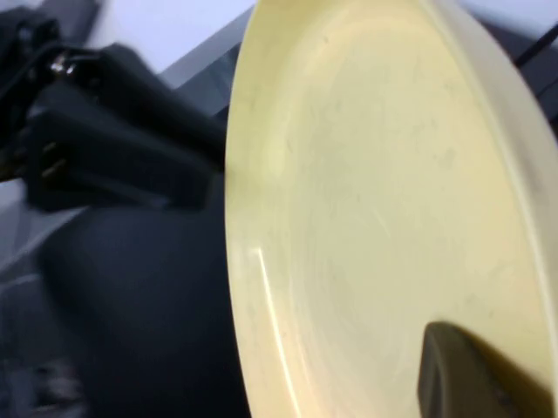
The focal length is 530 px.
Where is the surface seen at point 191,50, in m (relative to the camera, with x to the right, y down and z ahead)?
(-0.120, -0.238, 0.744)

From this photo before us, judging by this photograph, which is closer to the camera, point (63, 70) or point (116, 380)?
point (63, 70)

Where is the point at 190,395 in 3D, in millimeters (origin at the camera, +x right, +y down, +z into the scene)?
(-73, 149, 451)

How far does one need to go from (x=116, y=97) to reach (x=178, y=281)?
305 mm

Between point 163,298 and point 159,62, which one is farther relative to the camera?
point 159,62

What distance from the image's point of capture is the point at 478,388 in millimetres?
88

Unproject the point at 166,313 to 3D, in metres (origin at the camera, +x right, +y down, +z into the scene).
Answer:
(-0.107, 0.089, 0.510)

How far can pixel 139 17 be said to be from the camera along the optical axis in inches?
33.31

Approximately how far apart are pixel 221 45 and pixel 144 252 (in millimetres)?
326

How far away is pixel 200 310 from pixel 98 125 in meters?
0.317

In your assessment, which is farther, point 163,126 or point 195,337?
point 195,337

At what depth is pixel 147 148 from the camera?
0.683ft

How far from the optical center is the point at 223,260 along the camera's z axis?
52.1cm

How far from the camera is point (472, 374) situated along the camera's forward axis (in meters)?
0.092

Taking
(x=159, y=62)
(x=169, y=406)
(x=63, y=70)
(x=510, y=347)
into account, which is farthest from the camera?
(x=159, y=62)

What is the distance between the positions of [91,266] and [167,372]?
174mm

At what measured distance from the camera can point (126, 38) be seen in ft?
2.692

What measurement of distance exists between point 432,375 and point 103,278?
1.667 feet

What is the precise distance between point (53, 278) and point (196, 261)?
0.177m

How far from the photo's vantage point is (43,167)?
208 mm

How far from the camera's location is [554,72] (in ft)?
1.495

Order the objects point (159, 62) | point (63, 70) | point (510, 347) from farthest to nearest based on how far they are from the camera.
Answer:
point (159, 62) > point (63, 70) > point (510, 347)

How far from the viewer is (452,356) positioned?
0.322 ft
